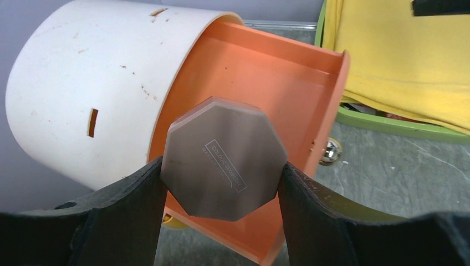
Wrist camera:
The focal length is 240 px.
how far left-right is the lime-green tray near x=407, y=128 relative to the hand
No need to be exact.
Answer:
Roughly 23cm right.
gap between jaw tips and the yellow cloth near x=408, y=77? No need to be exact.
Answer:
Approximately 29cm.
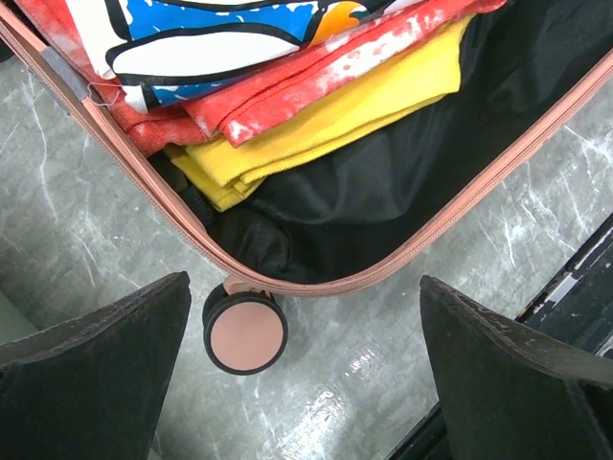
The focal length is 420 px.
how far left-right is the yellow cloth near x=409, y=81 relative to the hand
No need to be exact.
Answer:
Roughly 7cm right.
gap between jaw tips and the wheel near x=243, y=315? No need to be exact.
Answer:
Approximately 13cm.
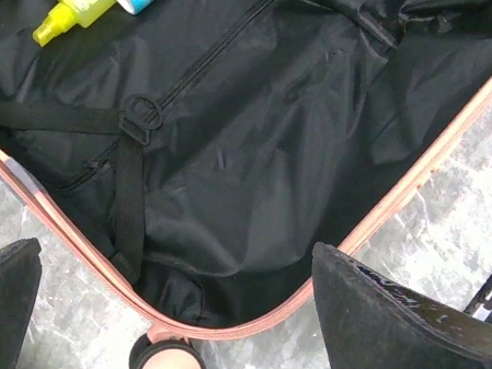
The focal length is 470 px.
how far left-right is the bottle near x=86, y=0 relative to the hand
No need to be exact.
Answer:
Roughly 10cm left.
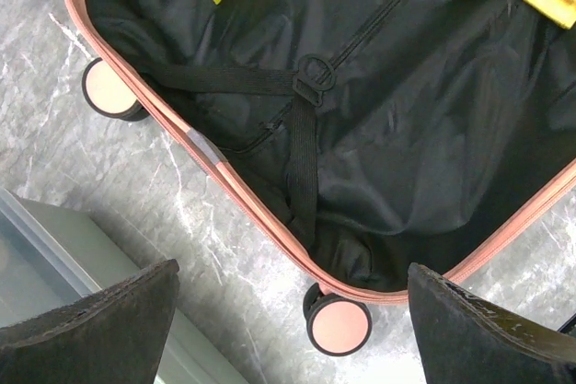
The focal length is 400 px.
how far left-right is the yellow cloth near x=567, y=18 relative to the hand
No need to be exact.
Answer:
Roughly 22cm right.
